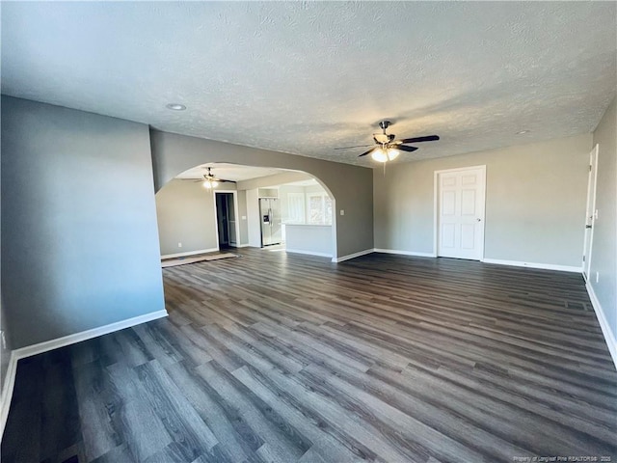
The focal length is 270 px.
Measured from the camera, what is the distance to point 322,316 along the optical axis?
340 cm

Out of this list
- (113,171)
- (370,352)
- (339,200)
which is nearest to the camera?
(370,352)

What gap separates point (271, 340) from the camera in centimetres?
284

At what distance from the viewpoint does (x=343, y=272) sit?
18.3 ft

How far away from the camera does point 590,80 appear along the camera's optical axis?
244cm

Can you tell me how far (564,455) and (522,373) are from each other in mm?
761

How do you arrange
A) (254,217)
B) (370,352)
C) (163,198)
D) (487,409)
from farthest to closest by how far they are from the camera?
(254,217) → (163,198) → (370,352) → (487,409)

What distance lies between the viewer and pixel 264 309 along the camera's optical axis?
3.73m

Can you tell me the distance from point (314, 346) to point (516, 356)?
1.80 m

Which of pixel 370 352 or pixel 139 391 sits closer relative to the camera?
pixel 139 391

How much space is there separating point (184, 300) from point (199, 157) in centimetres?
220

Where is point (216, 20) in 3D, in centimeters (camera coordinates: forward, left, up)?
(157, 54, 123)

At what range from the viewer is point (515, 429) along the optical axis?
1609 millimetres

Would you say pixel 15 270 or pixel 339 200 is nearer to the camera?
pixel 15 270

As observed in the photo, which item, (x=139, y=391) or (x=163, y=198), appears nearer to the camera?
(x=139, y=391)

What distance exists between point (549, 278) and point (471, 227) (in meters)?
1.80

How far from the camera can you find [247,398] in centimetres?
196

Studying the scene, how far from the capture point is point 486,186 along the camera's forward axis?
5.73 m

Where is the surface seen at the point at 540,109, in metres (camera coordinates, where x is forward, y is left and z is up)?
(3.19, -2.76, 1.45)

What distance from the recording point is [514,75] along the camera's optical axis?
90.9 inches

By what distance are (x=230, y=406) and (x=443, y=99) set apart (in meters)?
3.36

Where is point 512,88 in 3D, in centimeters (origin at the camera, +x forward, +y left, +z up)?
(256, -194, 136)

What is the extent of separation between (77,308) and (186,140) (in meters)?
2.46
